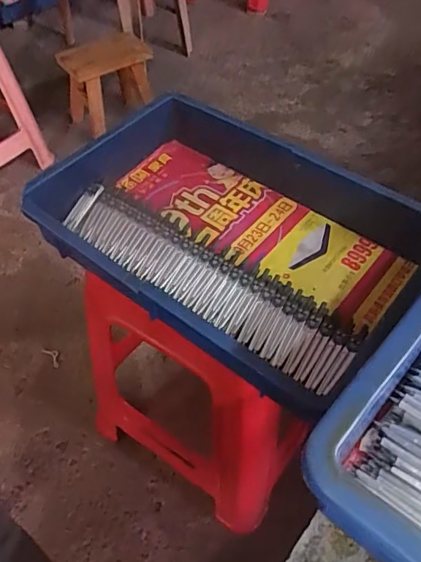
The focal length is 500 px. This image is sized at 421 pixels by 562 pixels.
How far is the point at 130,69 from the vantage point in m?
1.367

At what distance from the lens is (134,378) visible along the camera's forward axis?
1.050 m

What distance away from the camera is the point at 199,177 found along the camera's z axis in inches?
27.83

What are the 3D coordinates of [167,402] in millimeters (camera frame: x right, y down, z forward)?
(-86, 245, 998)

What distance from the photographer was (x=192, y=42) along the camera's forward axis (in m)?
1.641

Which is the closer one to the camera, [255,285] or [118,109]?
[255,285]

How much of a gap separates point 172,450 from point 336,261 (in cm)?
40.9

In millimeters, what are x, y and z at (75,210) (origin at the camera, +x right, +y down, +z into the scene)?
(-173, -90, 644)

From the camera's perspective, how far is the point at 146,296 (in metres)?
0.499

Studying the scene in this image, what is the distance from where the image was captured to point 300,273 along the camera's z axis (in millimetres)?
593

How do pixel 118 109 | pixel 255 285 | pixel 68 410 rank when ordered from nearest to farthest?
pixel 255 285
pixel 68 410
pixel 118 109

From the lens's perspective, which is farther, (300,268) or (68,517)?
(68,517)

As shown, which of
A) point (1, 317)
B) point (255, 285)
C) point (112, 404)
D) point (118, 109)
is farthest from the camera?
point (118, 109)

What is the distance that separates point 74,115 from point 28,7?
2.094 feet

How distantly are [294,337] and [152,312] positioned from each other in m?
0.154

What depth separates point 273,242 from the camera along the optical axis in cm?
63.3

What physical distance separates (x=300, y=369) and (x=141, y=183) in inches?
13.68

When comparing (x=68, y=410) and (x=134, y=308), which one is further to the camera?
(x=68, y=410)

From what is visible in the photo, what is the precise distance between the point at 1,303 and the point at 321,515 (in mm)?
1013

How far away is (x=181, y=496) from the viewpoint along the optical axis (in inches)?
34.30

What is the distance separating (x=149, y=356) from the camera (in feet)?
3.450

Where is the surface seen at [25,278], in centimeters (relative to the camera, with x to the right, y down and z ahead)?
(-43.6, -0.5, 117.9)

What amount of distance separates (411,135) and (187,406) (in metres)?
1.014
